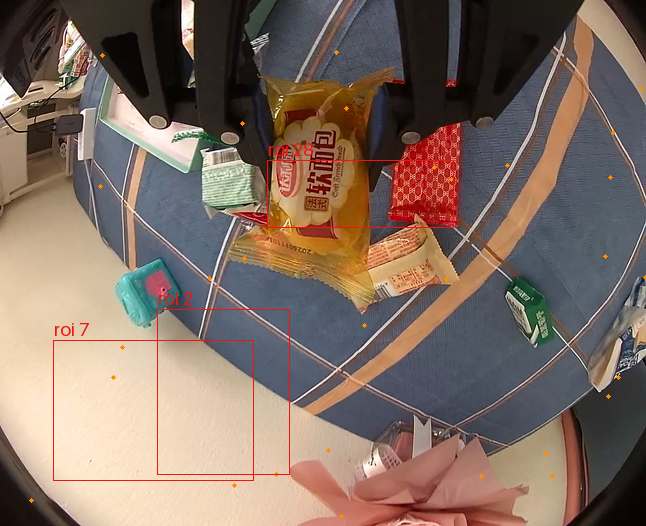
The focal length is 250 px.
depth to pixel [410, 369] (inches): 10.3
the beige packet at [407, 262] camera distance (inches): 7.0
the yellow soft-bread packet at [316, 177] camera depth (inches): 3.6
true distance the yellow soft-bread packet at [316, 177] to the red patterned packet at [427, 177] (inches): 5.0
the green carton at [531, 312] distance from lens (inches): 6.0
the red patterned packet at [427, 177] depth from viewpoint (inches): 7.1
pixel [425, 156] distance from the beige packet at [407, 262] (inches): 3.3
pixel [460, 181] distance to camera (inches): 7.0
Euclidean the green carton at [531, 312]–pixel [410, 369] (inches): 6.3
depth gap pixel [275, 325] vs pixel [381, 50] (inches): 5.7
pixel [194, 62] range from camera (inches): 1.7
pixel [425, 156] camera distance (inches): 6.9
